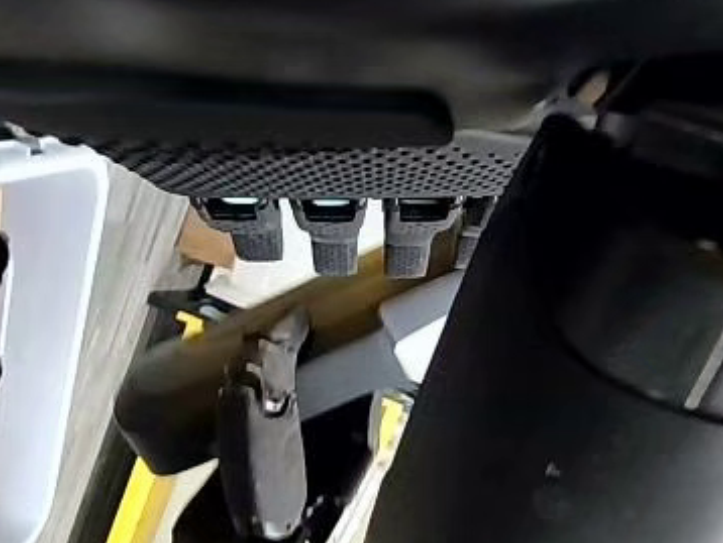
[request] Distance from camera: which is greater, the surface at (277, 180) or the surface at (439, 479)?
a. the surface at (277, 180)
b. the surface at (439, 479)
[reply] a
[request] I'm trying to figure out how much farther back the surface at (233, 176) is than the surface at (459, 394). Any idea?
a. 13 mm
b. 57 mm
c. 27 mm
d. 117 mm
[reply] c
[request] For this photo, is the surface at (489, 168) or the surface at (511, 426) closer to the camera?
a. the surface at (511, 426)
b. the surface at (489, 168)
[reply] a
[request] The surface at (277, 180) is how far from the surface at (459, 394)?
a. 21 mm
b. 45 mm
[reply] b
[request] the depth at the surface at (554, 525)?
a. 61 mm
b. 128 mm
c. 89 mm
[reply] a
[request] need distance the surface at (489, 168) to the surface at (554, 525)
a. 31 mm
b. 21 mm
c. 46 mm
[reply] c
